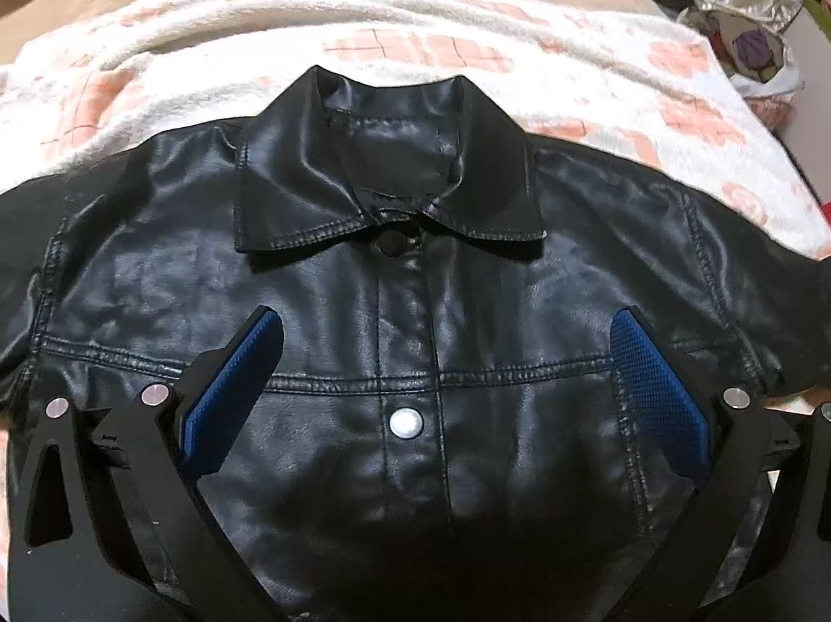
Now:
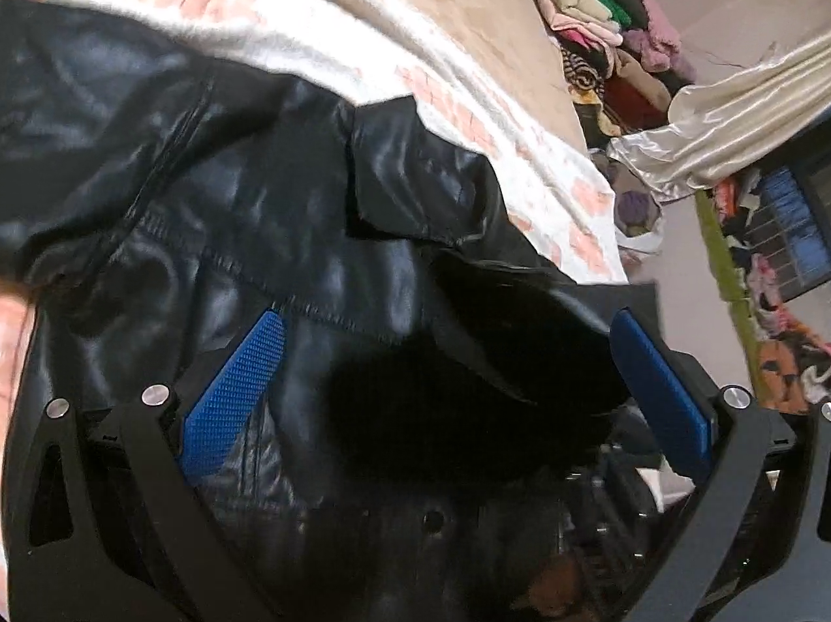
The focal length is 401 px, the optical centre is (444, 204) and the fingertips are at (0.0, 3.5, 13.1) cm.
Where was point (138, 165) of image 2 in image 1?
[33, 297]
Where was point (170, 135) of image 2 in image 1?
[45, 262]
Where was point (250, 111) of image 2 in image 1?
[113, 198]
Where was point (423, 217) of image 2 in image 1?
[355, 205]
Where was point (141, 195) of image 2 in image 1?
[40, 321]
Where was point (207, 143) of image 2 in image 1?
[82, 250]
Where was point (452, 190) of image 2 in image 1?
[426, 141]
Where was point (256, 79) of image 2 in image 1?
[113, 165]
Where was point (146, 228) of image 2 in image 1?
[47, 348]
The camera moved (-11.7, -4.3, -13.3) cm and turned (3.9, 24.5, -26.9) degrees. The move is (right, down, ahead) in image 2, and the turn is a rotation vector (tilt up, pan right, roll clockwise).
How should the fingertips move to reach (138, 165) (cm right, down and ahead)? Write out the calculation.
Same point in image 1: (33, 297)
Lens distortion: too large to triangulate
Depth by eye ≈ 15.4 cm
Right of the camera ≈ -15.0 cm
Down from the camera ≈ -1.9 cm
From the fingertips = (right, down, depth) - fingertips = (-15.0, -1.9, 15.4) - (0.0, 3.5, 13.1) = (-15.0, -5.4, 2.3) cm
If I closed now, would that point be between the fingertips? no
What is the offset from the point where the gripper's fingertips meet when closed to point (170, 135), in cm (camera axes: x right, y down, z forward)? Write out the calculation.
Same point in image 1: (45, 262)
Lens distortion: too large to triangulate
Depth by eye ≈ 17.2 cm
Right of the camera ≈ -14.4 cm
Down from the camera ≈ -3.6 cm
From the fingertips = (right, down, depth) - fingertips = (-14.4, -3.6, 17.2) - (0.0, 3.5, 13.1) = (-14.4, -7.1, 4.1) cm
If I closed now, would that point be between the fingertips? no
